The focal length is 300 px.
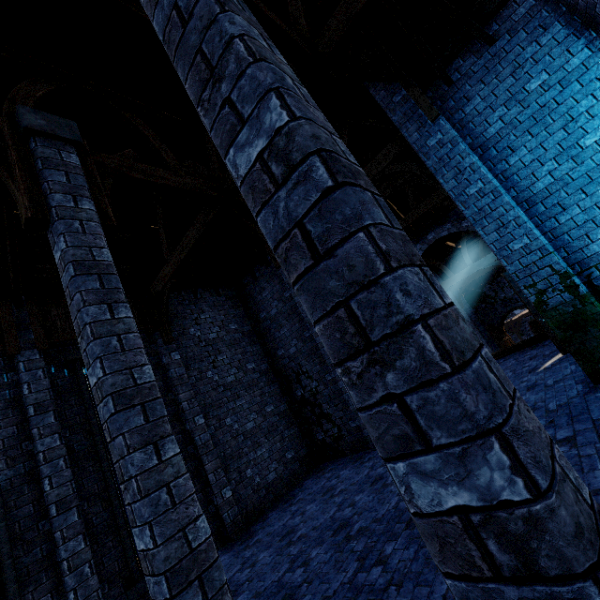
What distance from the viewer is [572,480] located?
3.40 ft

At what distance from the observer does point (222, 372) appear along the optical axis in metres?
9.54

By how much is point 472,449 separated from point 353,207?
3.10ft

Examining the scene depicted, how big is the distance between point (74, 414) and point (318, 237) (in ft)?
26.3

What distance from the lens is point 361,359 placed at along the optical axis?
119 centimetres

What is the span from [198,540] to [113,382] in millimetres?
1717

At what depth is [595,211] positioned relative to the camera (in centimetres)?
555

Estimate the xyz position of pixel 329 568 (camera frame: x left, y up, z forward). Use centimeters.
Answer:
(-42, -384, 429)

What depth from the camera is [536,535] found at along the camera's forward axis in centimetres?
88

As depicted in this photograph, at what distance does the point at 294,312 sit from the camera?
1025cm

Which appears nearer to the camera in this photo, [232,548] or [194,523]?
[194,523]

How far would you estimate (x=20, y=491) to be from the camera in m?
5.61

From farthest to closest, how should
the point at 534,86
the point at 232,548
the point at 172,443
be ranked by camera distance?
1. the point at 232,548
2. the point at 534,86
3. the point at 172,443

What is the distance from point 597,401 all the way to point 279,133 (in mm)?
6695

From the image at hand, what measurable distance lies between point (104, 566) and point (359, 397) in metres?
7.74

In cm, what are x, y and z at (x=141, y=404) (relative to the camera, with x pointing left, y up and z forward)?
(164, -108, 310)

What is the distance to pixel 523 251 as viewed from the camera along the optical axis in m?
6.03

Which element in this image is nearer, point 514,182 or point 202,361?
point 514,182

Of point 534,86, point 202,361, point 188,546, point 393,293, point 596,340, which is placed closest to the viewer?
point 393,293

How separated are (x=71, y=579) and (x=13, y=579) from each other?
842 millimetres

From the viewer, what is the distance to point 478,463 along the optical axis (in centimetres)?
96

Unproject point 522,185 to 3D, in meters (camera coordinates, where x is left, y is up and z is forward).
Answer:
(-4.58, 2.36, 6.18)
